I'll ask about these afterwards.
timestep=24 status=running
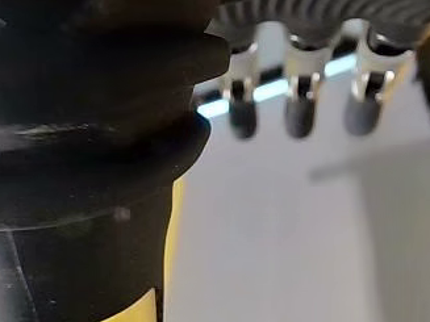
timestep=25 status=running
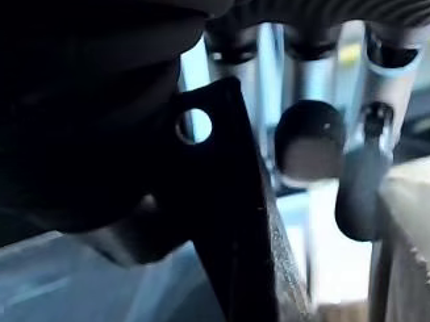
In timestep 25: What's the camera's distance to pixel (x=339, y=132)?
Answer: Approx. 5 in.
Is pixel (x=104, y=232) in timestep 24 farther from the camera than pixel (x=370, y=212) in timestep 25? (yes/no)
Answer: No.
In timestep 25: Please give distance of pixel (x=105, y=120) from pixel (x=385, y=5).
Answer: Approx. 3 in.
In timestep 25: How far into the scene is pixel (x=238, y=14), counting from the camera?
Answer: Approx. 4 in.
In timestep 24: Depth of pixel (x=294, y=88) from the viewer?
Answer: Approx. 7 in.
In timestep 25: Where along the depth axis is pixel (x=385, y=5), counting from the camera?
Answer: Approx. 4 in.
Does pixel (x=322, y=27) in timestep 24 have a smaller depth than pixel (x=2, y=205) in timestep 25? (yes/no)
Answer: No.
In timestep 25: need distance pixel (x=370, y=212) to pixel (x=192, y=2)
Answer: Approx. 3 in.
